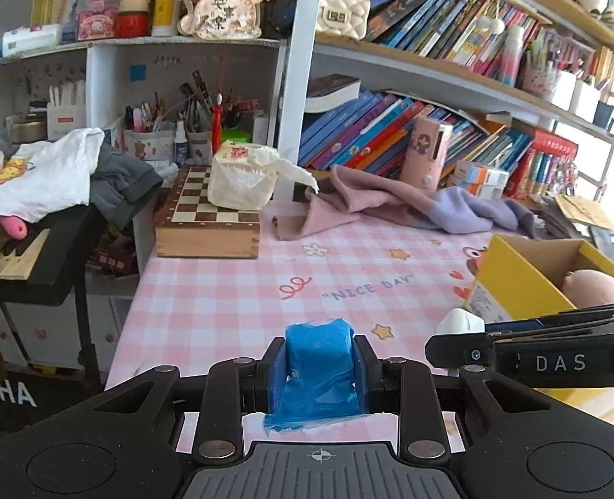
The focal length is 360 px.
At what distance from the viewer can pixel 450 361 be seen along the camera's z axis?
159 mm

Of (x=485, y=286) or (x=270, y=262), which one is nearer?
(x=485, y=286)

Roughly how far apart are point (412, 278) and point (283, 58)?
1.495 feet

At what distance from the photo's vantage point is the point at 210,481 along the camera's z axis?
5.0 cm

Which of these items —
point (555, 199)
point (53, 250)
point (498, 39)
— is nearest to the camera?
point (53, 250)

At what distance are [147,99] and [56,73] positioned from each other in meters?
0.31

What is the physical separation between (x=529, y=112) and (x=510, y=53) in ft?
1.27

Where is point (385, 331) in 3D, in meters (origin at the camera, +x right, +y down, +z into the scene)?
(0.093, 0.097, 0.412)

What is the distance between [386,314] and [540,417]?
386 mm

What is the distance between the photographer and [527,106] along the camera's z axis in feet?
2.46

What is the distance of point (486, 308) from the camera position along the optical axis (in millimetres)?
425

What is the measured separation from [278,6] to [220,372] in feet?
2.26

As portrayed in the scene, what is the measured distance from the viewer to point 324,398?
0.395ft

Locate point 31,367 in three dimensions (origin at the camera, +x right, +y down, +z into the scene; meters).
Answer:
(-0.942, 0.388, 0.899)

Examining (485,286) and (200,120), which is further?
(200,120)

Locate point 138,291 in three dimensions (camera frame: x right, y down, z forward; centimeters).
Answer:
(-21.1, 5.1, 40.9)

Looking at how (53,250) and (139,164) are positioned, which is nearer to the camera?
(53,250)

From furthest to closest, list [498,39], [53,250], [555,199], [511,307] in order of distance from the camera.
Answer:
[555,199] → [498,39] → [53,250] → [511,307]

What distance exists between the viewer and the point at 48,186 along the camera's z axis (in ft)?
1.47

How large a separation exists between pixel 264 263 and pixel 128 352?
23.3 centimetres

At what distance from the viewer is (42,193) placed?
1.452 feet

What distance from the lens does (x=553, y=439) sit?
0.05 meters

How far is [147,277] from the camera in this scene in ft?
1.43
